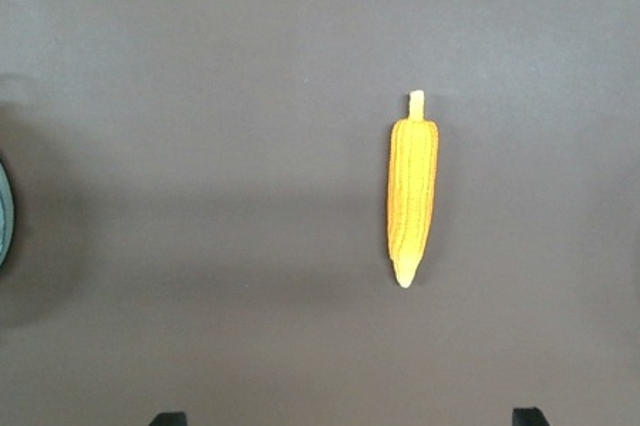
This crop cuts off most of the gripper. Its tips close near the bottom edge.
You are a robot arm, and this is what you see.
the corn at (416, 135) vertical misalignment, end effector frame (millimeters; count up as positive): 95
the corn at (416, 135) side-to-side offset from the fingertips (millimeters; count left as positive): -41
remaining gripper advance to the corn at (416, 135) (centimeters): 40
